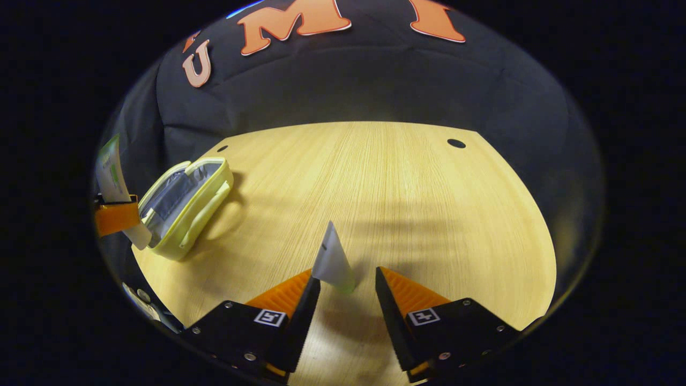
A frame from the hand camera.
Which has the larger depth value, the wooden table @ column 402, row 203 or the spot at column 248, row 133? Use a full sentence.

In this photo, of the wooden table @ column 402, row 203 and the spot at column 248, row 133, the more distant one is the spot at column 248, row 133.

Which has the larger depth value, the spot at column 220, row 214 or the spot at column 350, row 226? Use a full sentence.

In this photo, of the spot at column 220, row 214 and the spot at column 350, row 226, the more distant one is the spot at column 220, row 214.

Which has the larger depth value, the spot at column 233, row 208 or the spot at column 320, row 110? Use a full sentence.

In this photo, of the spot at column 233, row 208 and the spot at column 320, row 110, the more distant one is the spot at column 320, row 110.

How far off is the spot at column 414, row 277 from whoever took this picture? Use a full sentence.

The picture puts the spot at column 414, row 277 at a depth of 177 millimeters.

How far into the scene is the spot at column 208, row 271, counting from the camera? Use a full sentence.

The distance between the lens and the spot at column 208, row 271 is 195 millimeters.

